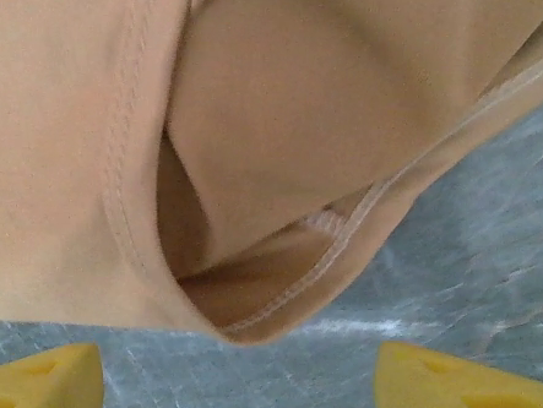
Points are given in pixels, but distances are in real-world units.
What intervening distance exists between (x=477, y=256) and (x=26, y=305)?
12.6cm

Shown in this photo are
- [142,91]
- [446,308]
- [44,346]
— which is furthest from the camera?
[44,346]

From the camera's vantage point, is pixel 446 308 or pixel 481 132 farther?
pixel 446 308

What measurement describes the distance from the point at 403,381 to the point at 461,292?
0.227ft

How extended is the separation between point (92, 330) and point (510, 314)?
0.137 meters

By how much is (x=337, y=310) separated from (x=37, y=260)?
0.088 metres

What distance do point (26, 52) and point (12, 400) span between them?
0.078 meters

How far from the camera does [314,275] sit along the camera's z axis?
0.136 meters

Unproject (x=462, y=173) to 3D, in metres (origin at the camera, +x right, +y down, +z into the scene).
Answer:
(0.052, -0.008, 0.134)

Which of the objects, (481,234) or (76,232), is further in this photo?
(481,234)

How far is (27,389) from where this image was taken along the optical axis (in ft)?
0.231

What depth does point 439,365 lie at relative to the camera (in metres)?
0.083

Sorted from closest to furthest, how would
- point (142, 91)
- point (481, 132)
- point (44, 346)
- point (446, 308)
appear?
point (142, 91), point (481, 132), point (446, 308), point (44, 346)

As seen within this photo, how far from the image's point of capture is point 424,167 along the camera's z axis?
4.96 inches

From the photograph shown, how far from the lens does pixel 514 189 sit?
5.21 inches

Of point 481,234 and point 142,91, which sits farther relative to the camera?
point 481,234

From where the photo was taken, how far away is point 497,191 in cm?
13.3

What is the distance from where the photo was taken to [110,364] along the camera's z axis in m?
0.174

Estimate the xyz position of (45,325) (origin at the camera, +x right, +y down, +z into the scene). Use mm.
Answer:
(-85, 46, 175)

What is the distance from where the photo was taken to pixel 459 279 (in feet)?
0.464

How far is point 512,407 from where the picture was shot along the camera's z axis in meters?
0.075

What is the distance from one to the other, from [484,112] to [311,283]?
2.45 inches

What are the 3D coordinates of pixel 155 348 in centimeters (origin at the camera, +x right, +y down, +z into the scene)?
(-4.1, 5.1, 16.8)
